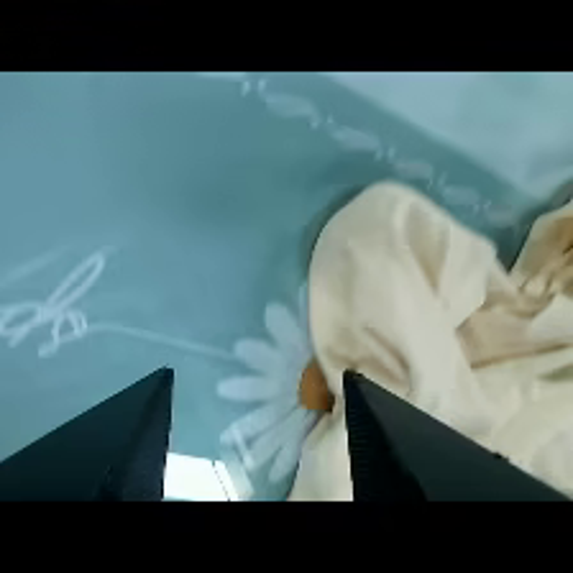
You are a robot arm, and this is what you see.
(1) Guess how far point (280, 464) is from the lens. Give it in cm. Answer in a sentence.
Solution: Looking through the camera, point (280, 464) is about 30.2 centimetres away.
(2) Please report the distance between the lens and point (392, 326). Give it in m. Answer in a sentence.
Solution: The depth of point (392, 326) is 0.286 metres.
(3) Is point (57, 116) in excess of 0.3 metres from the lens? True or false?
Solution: False.
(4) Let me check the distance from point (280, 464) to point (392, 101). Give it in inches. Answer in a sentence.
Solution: The 3D distance between point (280, 464) and point (392, 101) comes to 7.1 inches.
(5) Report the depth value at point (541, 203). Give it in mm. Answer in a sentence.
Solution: Point (541, 203) has a depth from the camera of 336 millimetres.
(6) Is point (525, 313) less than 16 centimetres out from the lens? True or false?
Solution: False.
